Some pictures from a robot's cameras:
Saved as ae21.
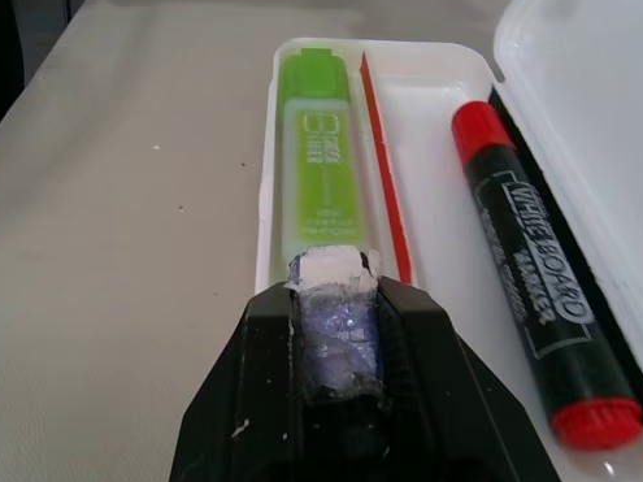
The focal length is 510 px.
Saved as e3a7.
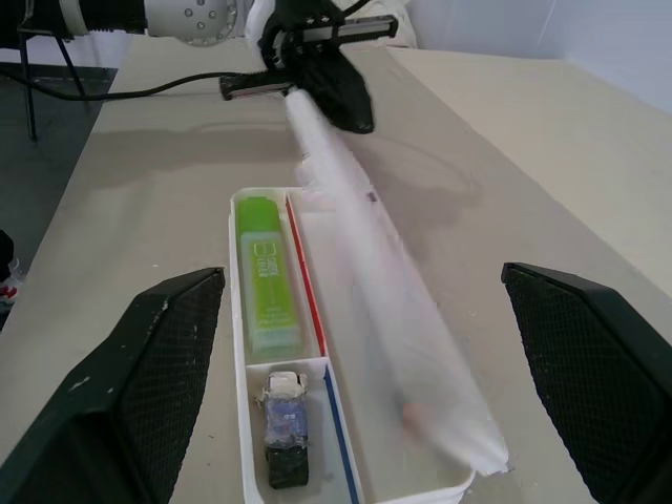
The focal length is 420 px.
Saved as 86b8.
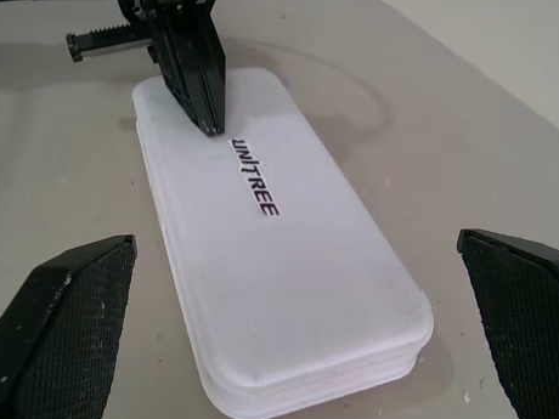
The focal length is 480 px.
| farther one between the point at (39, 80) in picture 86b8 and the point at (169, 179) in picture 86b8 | The point at (39, 80) in picture 86b8. |
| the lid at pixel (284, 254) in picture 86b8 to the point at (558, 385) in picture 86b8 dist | 13.0 cm. |
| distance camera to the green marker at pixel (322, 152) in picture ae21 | 16.8 cm. |
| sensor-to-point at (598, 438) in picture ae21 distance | 11.2 cm. |
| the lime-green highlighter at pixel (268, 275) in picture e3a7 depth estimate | 22.4 cm. |
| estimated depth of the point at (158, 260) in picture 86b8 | 21.8 cm. |
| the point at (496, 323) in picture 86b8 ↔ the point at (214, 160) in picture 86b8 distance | 16.6 cm. |
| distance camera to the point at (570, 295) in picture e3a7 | 7.6 cm. |
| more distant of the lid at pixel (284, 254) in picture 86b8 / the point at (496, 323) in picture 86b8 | The lid at pixel (284, 254) in picture 86b8. |
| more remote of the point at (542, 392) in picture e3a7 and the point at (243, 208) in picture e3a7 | The point at (243, 208) in picture e3a7. |
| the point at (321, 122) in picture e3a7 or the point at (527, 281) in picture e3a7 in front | The point at (527, 281) in picture e3a7. |
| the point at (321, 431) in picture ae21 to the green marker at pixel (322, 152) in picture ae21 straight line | 11.2 cm. |
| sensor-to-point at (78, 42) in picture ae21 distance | 25.5 cm. |
